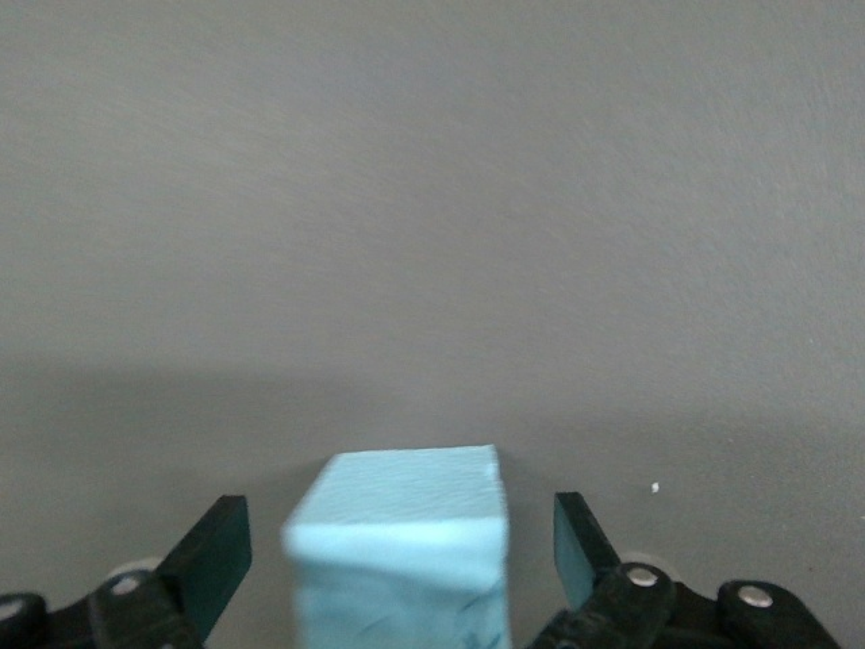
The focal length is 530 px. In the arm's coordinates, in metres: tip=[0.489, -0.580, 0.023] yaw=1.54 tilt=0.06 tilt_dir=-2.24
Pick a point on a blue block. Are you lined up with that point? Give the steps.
Blue block: pixel (400, 575)
Spot straight below the gripper: (403, 528)
Gap right in the picture ≈ 0.002 m
Gap up in the picture ≈ 0.001 m
Picture right, in the arm's axes = (cos(yaw), sin(yaw)) = (cos(1.54), sin(1.54)) = (0.031, 1.000)
Picture up, in the arm's axes = (-sin(yaw), cos(yaw)) = (-1.000, 0.031)
Move = gap right × picture right + gap up × picture up = 0.002 × (0.031, 1.000) + 0.001 × (-1.000, 0.031) = (-0.001, 0.002) m
New position = tip + move = (0.489, -0.580) + (-0.001, 0.002) = (0.488, -0.578) m
Length of the move = √((-0.001)² + 0.002²) = 0.002 m
Lined up (within 0.02 m)? 0.002 < 0.02, so yes
